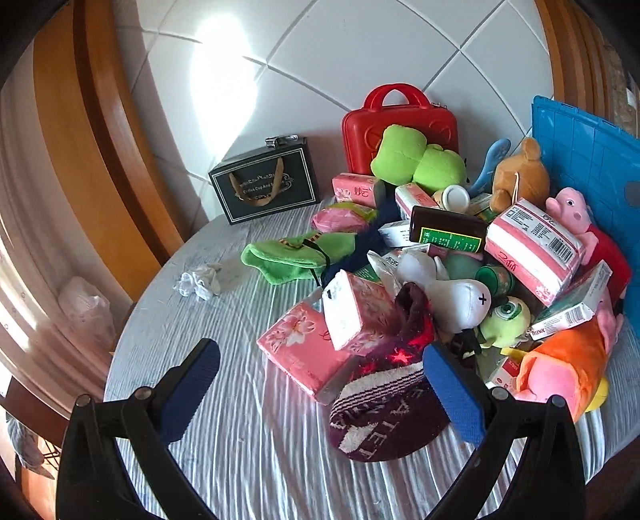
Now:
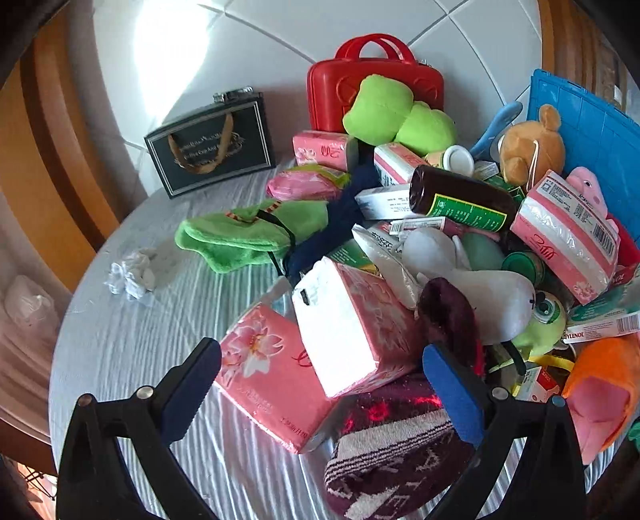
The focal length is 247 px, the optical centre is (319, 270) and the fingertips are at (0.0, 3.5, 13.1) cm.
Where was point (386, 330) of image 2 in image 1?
[371, 311]
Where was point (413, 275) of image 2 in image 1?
[400, 283]
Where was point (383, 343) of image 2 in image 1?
[367, 315]
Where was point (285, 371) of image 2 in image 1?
[314, 343]
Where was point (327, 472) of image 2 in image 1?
[332, 409]
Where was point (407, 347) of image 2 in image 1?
[386, 322]
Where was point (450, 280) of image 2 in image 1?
[418, 284]
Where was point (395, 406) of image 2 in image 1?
[379, 363]
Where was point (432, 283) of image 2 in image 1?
[405, 286]
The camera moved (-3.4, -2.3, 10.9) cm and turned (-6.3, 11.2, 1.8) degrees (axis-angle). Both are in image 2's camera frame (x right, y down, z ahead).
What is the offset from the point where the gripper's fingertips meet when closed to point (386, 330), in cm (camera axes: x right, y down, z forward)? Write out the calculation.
Match in image 1: (371, 311)
Lens distortion: small
Corrected for the turn = (371, 311) rotated by (6.3, -11.2, -1.8) degrees = (322, 282)
Parallax in x = 322 − 386 = -64 px
Pixels from centre = 322 − 319 = 3 px
Depth = (focal length × move right − pixels from centre × move ahead) ÷ parallax = (247 × (-3.4) − 3 × 10.9) ÷ (-64) = (-839.8 − 32.7) ÷ (-64) = -872.5 ÷ (-64) = 13.6 cm
Right of the camera ≈ 3.8 cm
Down from the camera ≈ 3.5 cm
Offset = (right, down, depth) − fingertips = (3.8, 3.5, 13.6) − (0.0, 3.5, 13.1) = (3.8, 0.0, 0.5) cm
Between the fingers? maybe
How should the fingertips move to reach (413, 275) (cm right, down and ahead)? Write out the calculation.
Match in image 1: (400, 283)
Lens distortion: small
Corrected for the turn = (400, 283) rotated by (6.3, -11.2, -1.8) degrees = (349, 254)
Parallax in x = 349 − 413 = -64 px
Pixels from centre = 349 − 319 = 30 px
Depth = (focal length × move right − pixels from centre × move ahead) ÷ parallax = (247 × (-3.4) − 30 × 10.9) ÷ (-64) = (-839.8 − 327) ÷ (-64) = -1166.8 ÷ (-64) = 18.2 cm
Right of the camera ≈ 7.3 cm
Down from the camera ≈ 0.4 cm
Offset = (right, down, depth) − fingertips = (7.3, 0.4, 18.2) − (0.0, 3.5, 13.1) = (7.3, -3.1, 5.1) cm
Between the fingers? no
